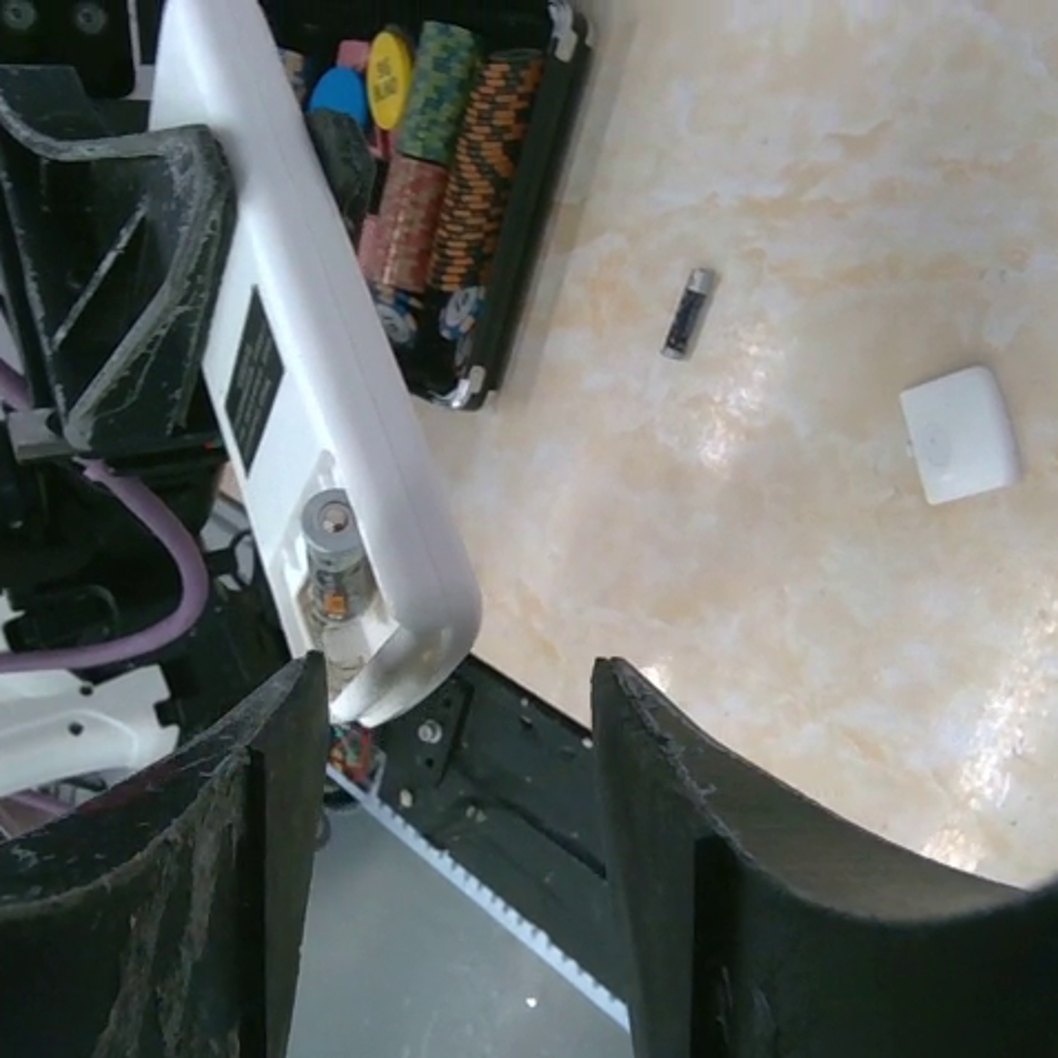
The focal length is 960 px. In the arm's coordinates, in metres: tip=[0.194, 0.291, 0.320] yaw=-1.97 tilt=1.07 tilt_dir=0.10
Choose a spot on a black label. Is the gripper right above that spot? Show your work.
Black label: at (256, 380)
Where the gripper would land: (458, 670)
Offset right in the picture: about -0.037 m
Offset up in the picture: about 0.047 m
Picture right, in the arm's axes = (cos(yaw), sin(yaw)) = (cos(-1.97), sin(-1.97)) = (-0.389, -0.921)
Picture up, in the arm's axes = (-sin(yaw), cos(yaw)) = (0.921, -0.389)
Move = offset right * picture right + offset up * picture up = -0.037 * (-0.389, -0.921) + 0.047 * (0.921, -0.389) = (0.058, 0.016) m
Goal = tip + move = (0.194, 0.291) + (0.058, 0.016) = (0.252, 0.307) m
Length of the move = sqrt(0.058^2 + 0.016^2) = 0.060 m
Lined up (within 0.02 m)? 0.060 >= 0.02, so no
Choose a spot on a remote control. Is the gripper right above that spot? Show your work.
Remote control: at (298, 333)
Where the gripper would land: (458, 670)
Offset right in the picture: about -0.018 m
Offset up in the picture: about 0.052 m
Picture right, in the arm's axes = (cos(yaw), sin(yaw)) = (cos(-1.97), sin(-1.97)) = (-0.389, -0.921)
Picture up, in the arm's axes = (-sin(yaw), cos(yaw)) = (0.921, -0.389)
Move = offset right * picture right + offset up * picture up = -0.018 * (-0.389, -0.921) + 0.052 * (0.921, -0.389) = (0.055, -0.004) m
Goal = tip + move = (0.194, 0.291) + (0.055, -0.004) = (0.249, 0.287) m
Length of the move = sqrt(0.055^2 + (-0.004)^2) = 0.055 m
Lined up (within 0.02 m)? 0.055 >= 0.02, so no
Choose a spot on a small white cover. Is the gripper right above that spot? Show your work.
Small white cover: at (959, 435)
Where the gripper would land: (458, 670)
Offset right in the picture: about -0.004 m
Offset up in the picture: about 0.067 m
Picture right, in the arm's axes = (cos(yaw), sin(yaw)) = (cos(-1.97), sin(-1.97)) = (-0.389, -0.921)
Picture up, in the arm's axes = (-sin(yaw), cos(yaw)) = (0.921, -0.389)
Move = offset right * picture right + offset up * picture up = -0.004 * (-0.389, -0.921) + 0.067 * (0.921, -0.389) = (0.063, -0.022) m
Goal = tip + move = (0.194, 0.291) + (0.063, -0.022) = (0.257, 0.269) m
Length of the move = sqrt(0.063^2 + (-0.022)^2) = 0.067 m
Lined up (within 0.02 m)? 0.067 >= 0.02, so no
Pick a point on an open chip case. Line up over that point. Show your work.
Open chip case: at (520, 245)
Where the gripper would land: (458, 670)
Offset right in the picture: about -0.209 m (as if seen from straight overhead; perspective puts the point's pixel right of the landing spot)
Offset up in the picture: about 0.177 m
Picture right, in the arm's axes = (cos(yaw), sin(yaw)) = (cos(-1.97), sin(-1.97)) = (-0.389, -0.921)
Picture up, in the arm's axes = (-sin(yaw), cos(yaw)) = (0.921, -0.389)
Move = offset right * picture right + offset up * picture up = -0.209 * (-0.389, -0.921) + 0.177 * (0.921, -0.389) = (0.244, 0.124) m
Goal = tip + move = (0.194, 0.291) + (0.244, 0.124) = (0.438, 0.415) m
Length of the move = sqrt(0.244^2 + 0.124^2) = 0.274 m
Lined up already (within 0.02 m)? 0.274 >= 0.02, so no
